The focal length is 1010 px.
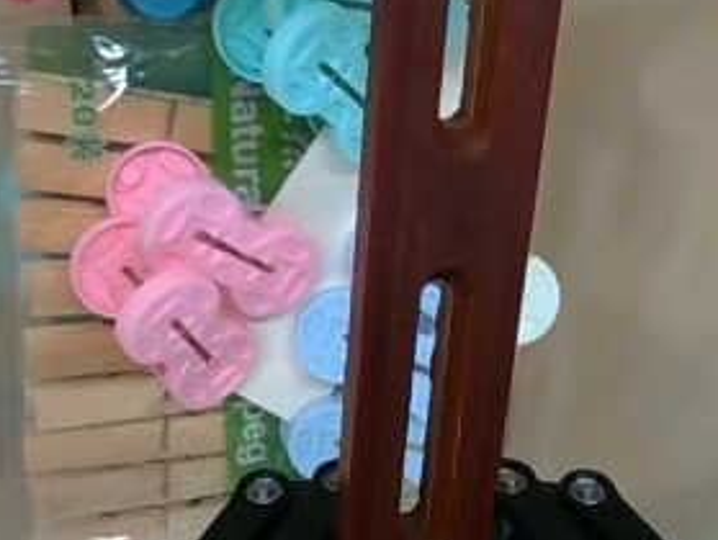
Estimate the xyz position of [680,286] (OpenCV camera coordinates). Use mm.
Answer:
(114, 6, 361)

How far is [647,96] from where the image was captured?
1.099 ft

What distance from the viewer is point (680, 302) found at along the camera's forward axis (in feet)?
1.190

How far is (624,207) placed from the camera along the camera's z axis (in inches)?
13.79

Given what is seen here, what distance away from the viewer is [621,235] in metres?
0.354

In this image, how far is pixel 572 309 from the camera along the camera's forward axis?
0.362m

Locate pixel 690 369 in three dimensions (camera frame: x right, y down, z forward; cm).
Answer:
(12.2, 3.6, 37.2)

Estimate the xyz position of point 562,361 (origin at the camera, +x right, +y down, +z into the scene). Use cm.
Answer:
(7.4, 3.3, 36.7)

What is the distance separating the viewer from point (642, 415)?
0.376 meters

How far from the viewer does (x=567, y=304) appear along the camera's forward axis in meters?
0.361

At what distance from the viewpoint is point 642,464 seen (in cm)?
38.1

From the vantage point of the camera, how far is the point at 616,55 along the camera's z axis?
0.330m
